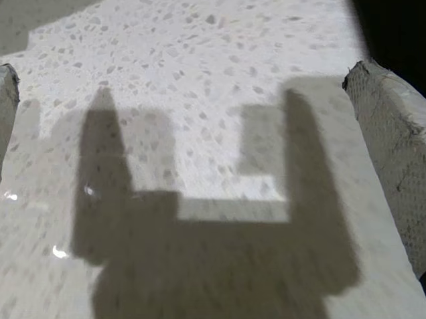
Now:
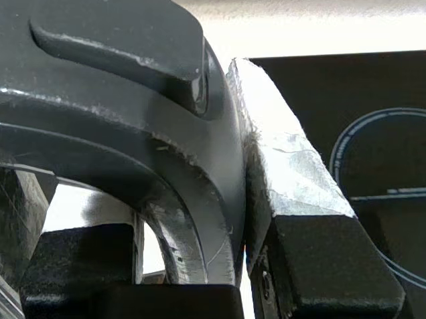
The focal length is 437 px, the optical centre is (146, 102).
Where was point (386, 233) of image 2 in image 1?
out of view
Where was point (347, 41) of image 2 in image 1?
out of view
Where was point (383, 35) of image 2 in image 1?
out of view
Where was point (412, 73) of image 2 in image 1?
out of view
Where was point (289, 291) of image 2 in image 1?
on the gripper
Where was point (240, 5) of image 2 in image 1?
out of view
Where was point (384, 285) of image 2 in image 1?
on the gripper
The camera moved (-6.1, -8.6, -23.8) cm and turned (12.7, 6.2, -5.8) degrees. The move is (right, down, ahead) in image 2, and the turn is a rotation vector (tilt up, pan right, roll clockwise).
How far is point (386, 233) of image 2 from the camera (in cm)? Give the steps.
Match in image 1: out of view, so can't triangulate
Estimated depth ≈ 39.8 cm
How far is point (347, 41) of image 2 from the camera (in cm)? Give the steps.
Match in image 1: out of view, so can't triangulate
Estimated depth ≈ 54.2 cm
